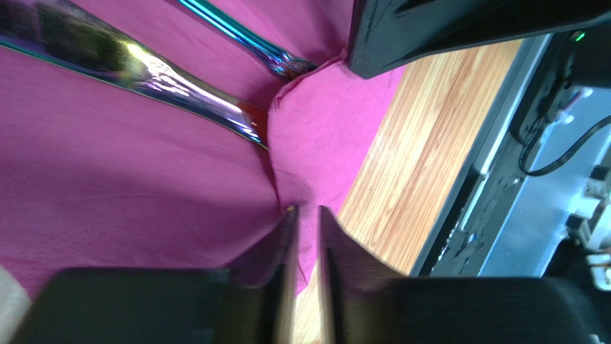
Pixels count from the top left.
When the napkin at [129, 186] and the point at [474, 187] are compared by camera distance, the farther is the point at [474, 187].
The point at [230, 222] and the point at [217, 54] differ in depth, and the closer of them is the point at [217, 54].
The estimated depth of the point at [148, 265] from the camera is 112 mm.
Measured from the camera, the point at [357, 18] is 100 mm away.
Going straight from the point at [148, 265] to the napkin at [129, 186] covers 32 mm.
From the lens, the point at [307, 282] is about 174 mm away.
In this image, the depth of the point at [40, 217] is roughly 89 mm.
